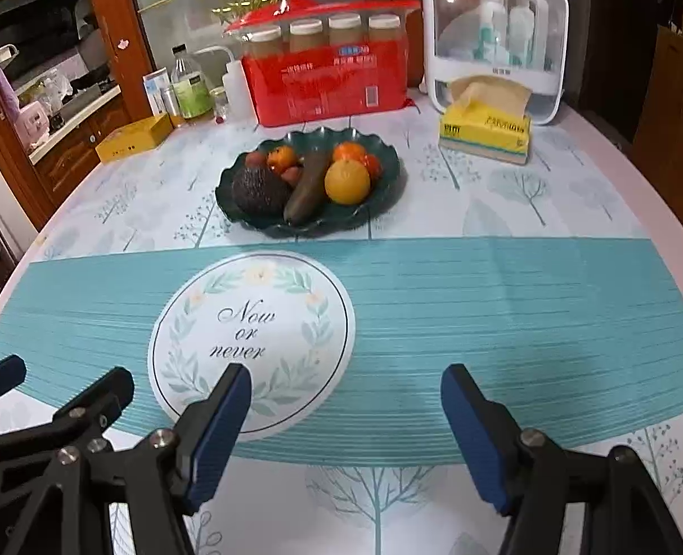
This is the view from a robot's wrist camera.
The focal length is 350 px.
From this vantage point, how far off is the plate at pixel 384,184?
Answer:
Roughly 39.6cm.
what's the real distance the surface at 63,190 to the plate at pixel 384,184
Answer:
Close to 155.2cm.
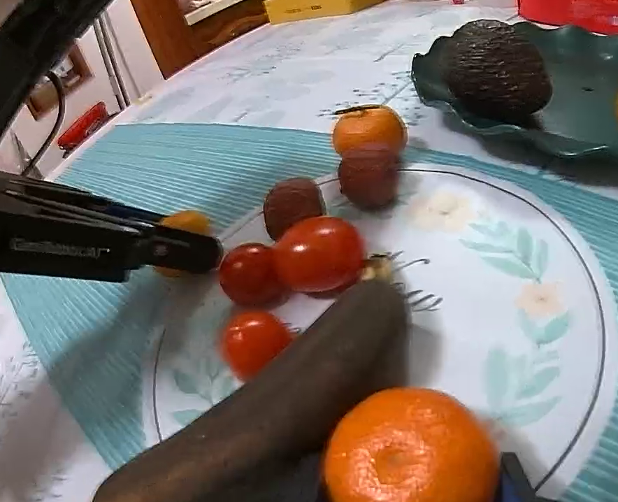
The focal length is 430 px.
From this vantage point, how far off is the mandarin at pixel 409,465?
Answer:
Roughly 8.5cm.
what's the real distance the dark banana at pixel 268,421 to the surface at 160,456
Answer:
Close to 3.9cm.
